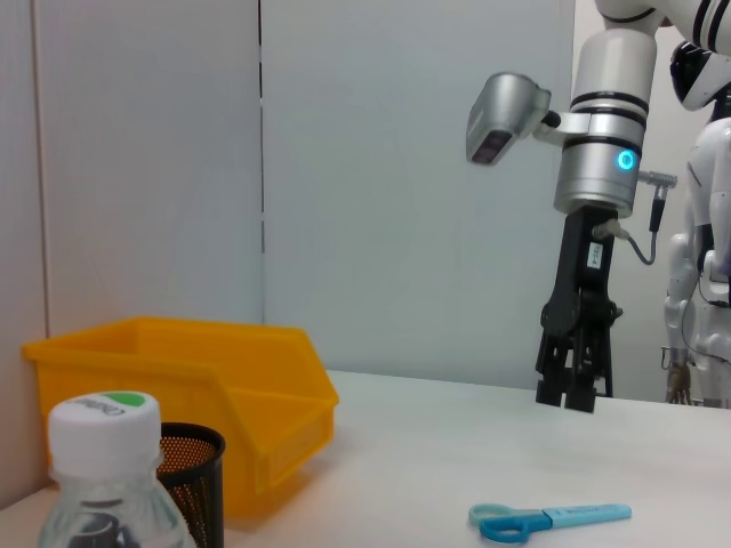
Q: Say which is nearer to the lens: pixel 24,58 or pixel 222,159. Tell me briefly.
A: Pixel 24,58, I think.
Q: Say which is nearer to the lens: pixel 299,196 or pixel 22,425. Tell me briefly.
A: Pixel 22,425, I think.
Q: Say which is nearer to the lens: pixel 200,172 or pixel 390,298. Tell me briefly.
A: Pixel 200,172, I think.
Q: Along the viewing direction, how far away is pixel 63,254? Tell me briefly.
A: About 60.0 cm from the camera.
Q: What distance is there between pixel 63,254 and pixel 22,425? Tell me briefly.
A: They're about 14.5 cm apart.
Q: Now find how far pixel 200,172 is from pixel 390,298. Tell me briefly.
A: Close to 29.8 cm.
